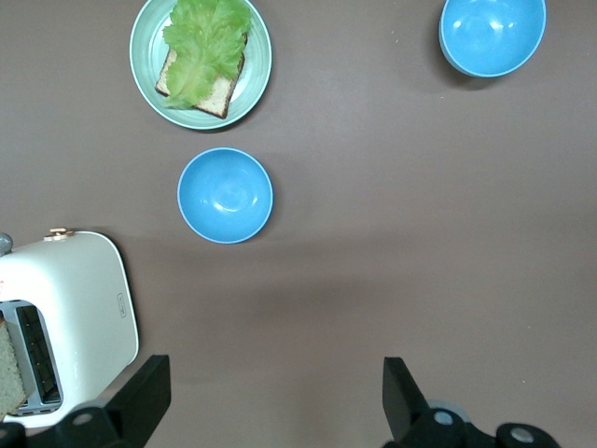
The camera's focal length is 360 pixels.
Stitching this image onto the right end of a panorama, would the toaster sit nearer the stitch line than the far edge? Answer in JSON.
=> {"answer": "yes"}
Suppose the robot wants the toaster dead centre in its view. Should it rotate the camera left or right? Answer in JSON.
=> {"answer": "left"}
